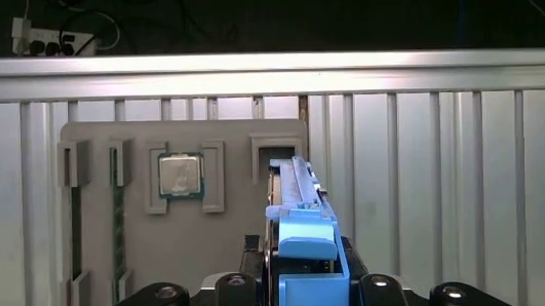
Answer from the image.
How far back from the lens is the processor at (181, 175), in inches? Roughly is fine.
13 in

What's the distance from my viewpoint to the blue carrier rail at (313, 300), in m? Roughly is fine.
0.12 m

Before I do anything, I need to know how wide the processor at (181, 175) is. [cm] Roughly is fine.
4 cm

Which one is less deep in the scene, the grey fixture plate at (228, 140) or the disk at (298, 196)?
The disk

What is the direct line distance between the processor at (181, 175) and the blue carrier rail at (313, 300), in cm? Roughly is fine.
23 cm

